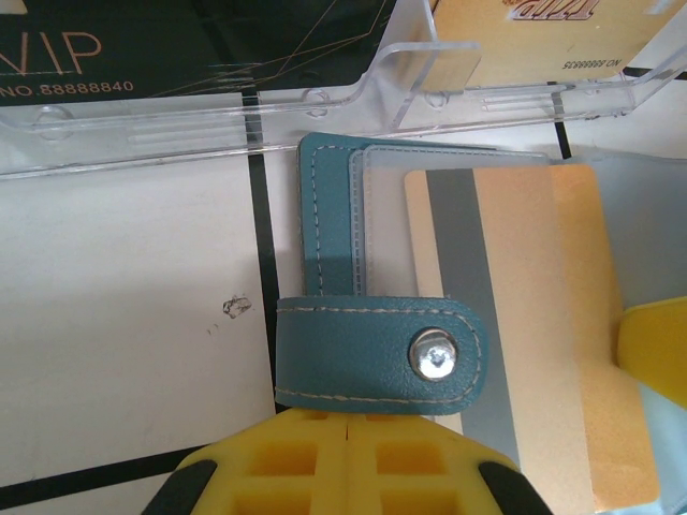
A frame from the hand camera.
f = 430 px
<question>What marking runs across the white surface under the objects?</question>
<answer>Straight black lines</answer>
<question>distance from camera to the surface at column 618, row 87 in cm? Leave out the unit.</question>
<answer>15</answer>
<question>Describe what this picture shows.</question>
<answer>A yellow gripper is at a teal card holder with clear sleeves and a tan striped card, on a white surface with black lines, near clear plastic holders containing a black card and a gold card.</answer>
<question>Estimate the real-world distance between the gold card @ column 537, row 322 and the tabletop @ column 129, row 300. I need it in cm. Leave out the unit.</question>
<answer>10</answer>
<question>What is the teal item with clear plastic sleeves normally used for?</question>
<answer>It is used to store and carry cards.</answer>
